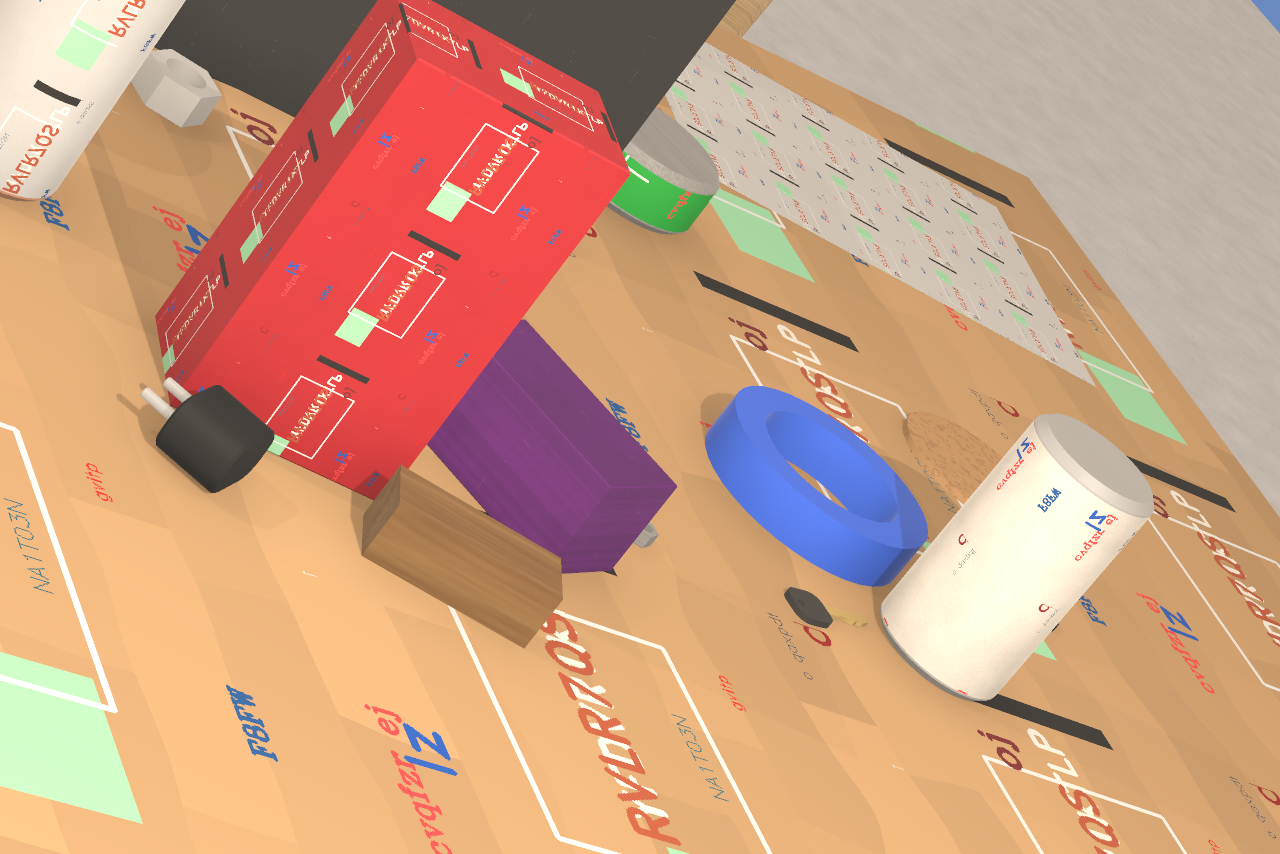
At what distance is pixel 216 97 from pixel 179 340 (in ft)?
0.760

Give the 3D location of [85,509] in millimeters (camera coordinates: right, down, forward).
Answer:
(-194, 29, 1246)

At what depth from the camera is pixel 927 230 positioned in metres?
2.127

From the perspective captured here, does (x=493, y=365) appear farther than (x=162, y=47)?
No

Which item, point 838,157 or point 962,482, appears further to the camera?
point 838,157

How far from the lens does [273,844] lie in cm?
115.0

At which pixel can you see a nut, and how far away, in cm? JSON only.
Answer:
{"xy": [176, 88], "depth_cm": 155.2}

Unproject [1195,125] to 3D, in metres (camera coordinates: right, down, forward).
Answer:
(0.990, -0.537, 6.361)

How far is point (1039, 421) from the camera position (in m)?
1.569

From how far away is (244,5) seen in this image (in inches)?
63.48

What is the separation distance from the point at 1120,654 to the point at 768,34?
3430 mm

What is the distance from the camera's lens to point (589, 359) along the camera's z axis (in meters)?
1.641

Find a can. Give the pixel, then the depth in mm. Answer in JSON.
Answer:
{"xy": [1016, 557], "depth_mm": 1559}

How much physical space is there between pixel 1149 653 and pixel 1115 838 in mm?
228

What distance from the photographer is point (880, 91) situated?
525.5 centimetres

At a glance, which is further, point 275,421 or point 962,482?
point 962,482

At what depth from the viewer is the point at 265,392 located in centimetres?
135.1

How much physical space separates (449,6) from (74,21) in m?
0.310

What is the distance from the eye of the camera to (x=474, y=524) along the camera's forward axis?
1364 mm
